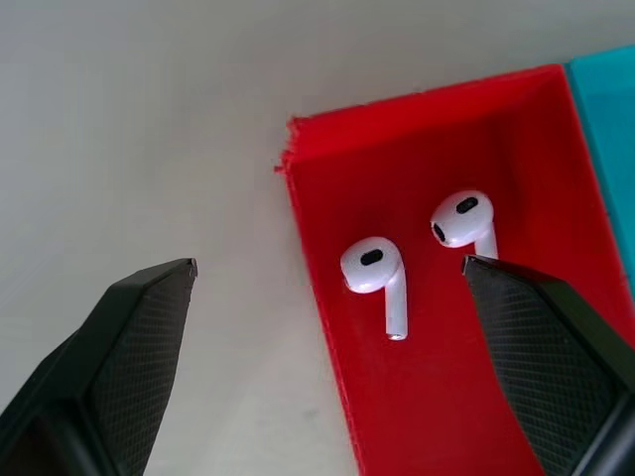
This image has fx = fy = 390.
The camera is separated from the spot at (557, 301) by seven centimetres.
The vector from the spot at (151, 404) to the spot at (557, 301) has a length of eight centimetres.
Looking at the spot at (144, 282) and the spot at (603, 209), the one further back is the spot at (603, 209).
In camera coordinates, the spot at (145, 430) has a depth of seven centimetres.
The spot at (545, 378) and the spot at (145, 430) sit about seven centimetres from each other.
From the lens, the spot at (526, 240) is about seventeen centimetres away.
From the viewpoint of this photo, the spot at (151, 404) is seven centimetres away.
